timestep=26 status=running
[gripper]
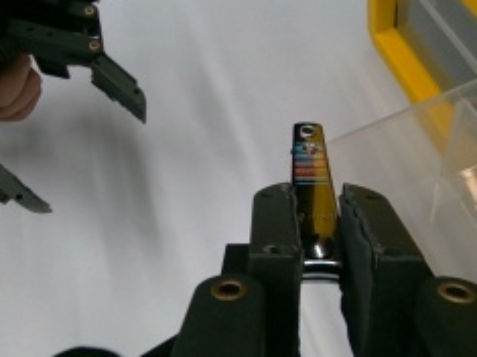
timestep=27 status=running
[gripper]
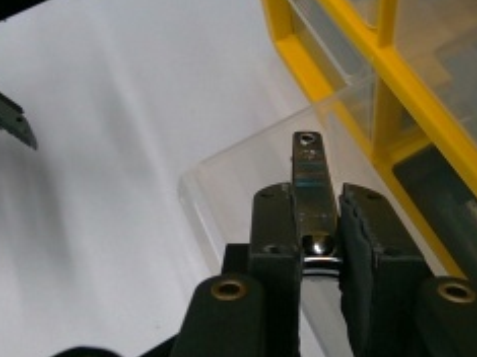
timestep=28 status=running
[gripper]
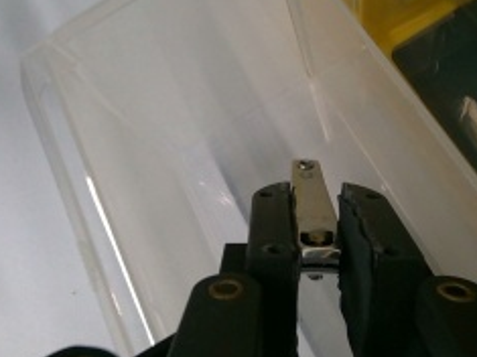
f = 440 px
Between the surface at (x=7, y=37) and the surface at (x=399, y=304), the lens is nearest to the surface at (x=399, y=304).
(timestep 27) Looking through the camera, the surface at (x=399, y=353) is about 0.071 meters away.
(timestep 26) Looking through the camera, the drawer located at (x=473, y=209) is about 0.267 meters away.
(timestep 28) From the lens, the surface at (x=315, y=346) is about 0.173 meters away.
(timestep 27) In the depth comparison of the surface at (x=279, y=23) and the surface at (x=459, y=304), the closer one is the surface at (x=459, y=304).
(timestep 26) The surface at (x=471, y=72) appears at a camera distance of 0.245 meters.
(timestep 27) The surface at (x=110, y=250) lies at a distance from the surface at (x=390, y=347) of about 0.265 meters.
